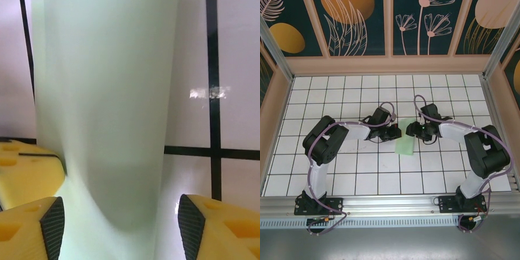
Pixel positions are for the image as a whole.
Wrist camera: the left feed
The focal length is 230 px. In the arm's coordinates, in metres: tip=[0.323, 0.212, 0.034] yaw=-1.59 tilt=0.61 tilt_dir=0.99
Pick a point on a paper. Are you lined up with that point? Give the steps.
Paper: at (105, 67)
Where the gripper would land if it went straight down: (145, 185)
Error right in the picture ≈ -0.019 m
Error up in the picture ≈ 0.057 m
Picture right, in the arm's axes = (cos(yaw), sin(yaw)) = (cos(-1.59), sin(-1.59)) = (-0.019, -1.000)
Picture up, in the arm's axes = (-sin(yaw), cos(yaw)) = (1.000, -0.019)
Move = error right × picture right + error up × picture up = -0.019 × (-0.019, -1.000) + 0.057 × (1.000, -0.019) = (0.057, 0.018) m
Target = tip + move = (0.323, 0.212) + (0.057, 0.018) = (0.380, 0.230) m
Distance to move = √(0.057² + 0.018²) = 0.060 m
Lined up (within 0.02 m)? 0.060 ≥ 0.02, so no
